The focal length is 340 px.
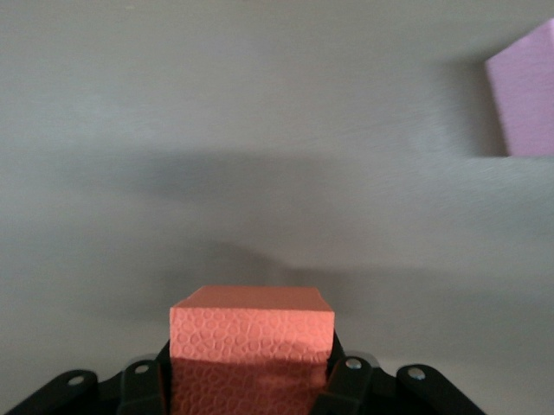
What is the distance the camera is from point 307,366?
119 millimetres

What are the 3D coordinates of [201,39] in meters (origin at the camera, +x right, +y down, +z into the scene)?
(-0.052, -0.114, 0.224)

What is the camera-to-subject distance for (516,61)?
6.89 inches

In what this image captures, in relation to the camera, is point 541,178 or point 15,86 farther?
point 15,86

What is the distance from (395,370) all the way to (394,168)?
0.140 m

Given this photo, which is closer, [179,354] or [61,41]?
[179,354]

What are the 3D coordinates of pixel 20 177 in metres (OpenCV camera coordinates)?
(-0.203, -0.025, 0.260)

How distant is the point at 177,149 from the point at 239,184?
0.052 meters

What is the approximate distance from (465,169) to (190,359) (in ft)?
0.626

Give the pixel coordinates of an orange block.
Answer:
(250, 354)

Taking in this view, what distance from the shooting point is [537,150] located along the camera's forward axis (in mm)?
180

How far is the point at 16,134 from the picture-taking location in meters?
0.256

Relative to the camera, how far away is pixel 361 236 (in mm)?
224

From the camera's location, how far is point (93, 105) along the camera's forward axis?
0.243 m

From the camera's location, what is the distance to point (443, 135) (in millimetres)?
208

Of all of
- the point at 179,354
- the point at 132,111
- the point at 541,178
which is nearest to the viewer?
the point at 179,354

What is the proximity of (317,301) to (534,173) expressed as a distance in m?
0.165

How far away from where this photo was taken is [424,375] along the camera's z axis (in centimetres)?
10.3
